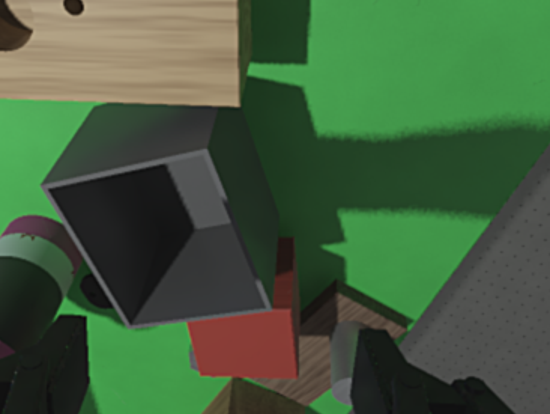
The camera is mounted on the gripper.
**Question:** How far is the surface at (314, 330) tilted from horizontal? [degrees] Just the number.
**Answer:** 0

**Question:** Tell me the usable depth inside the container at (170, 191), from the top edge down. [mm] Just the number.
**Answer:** 58

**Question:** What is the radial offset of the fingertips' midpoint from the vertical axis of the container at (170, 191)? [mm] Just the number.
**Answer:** 32

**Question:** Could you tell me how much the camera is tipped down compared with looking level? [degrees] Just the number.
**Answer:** 52

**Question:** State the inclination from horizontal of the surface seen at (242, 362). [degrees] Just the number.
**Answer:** 0

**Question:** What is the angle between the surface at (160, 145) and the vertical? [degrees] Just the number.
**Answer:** 0

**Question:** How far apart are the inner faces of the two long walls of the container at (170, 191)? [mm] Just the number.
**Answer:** 60

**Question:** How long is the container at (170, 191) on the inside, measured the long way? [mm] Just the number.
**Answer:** 74

